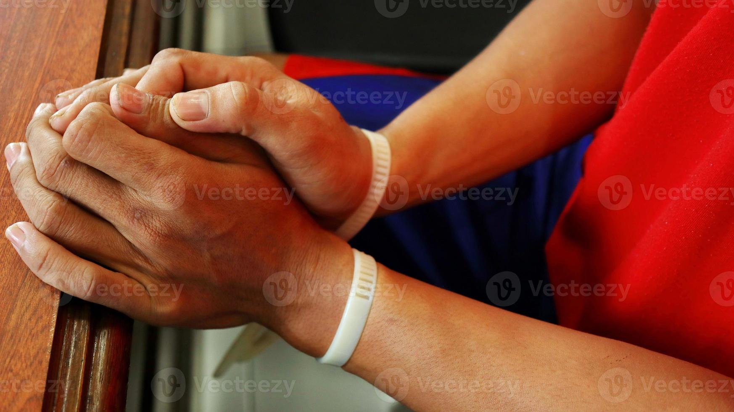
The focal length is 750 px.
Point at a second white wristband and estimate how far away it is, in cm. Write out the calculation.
Position in the image: (353, 310)
Edge pixels: (337, 365), (370, 256)
Apparent size = sqrt((370 - 337)^2 + (365 - 256)^2) = 114 px
True size ≈ 6.0 cm
Depth = focal length * true size / apparent size = 750 * 6.0 / 114 = 39.5 cm
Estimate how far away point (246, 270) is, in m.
0.38
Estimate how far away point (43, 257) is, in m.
0.33
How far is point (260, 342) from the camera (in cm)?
51.5
